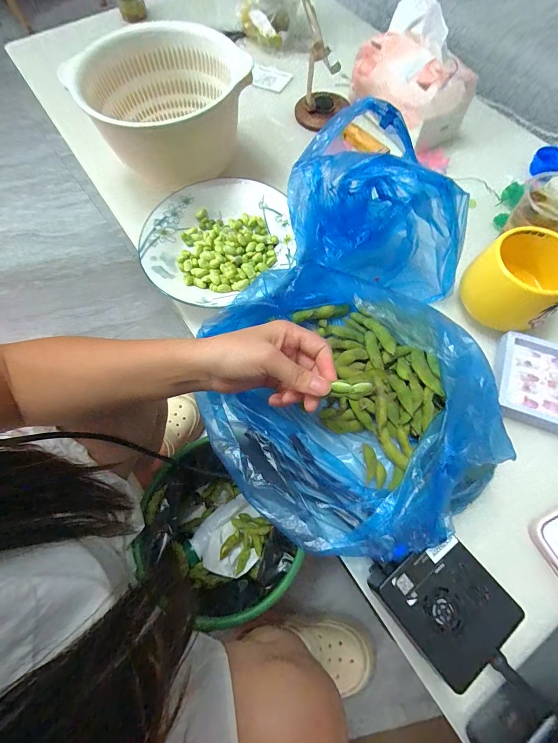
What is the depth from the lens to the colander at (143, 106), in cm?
42.4
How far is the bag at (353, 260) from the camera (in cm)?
29.9
